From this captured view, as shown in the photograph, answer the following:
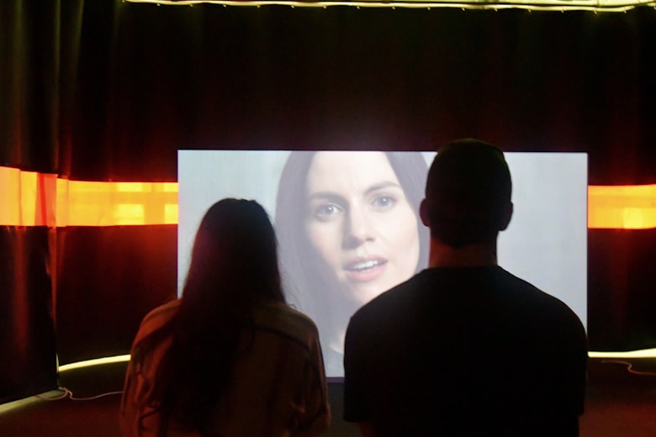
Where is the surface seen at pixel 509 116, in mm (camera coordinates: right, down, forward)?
(1215, -685, 4294)

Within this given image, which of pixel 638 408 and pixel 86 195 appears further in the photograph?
pixel 86 195

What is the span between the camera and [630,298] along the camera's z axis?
4.28m

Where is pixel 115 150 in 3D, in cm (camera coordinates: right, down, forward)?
(-136, -44, 427)

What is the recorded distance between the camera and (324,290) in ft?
10.5

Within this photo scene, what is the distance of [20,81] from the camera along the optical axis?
3453mm

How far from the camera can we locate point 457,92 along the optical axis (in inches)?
169

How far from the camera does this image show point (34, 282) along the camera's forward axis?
11.6 feet

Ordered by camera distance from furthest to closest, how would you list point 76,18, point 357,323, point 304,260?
point 76,18 > point 304,260 > point 357,323

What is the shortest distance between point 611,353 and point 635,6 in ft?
7.70

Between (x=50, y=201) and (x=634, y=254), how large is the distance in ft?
12.1

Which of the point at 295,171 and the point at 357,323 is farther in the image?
the point at 295,171

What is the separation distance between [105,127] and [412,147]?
2001 mm

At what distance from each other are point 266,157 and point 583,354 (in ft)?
8.42

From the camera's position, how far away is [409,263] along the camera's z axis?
3182mm

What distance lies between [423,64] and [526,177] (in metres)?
1.23

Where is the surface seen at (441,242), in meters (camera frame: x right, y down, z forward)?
(0.18, 0.04, 1.03)

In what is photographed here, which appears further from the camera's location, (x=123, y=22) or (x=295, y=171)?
(x=123, y=22)

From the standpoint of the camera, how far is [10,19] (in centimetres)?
336

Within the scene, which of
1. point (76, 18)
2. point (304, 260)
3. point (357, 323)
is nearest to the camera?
point (357, 323)

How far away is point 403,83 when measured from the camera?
4.29 metres

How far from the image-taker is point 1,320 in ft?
10.8

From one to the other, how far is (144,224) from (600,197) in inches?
121
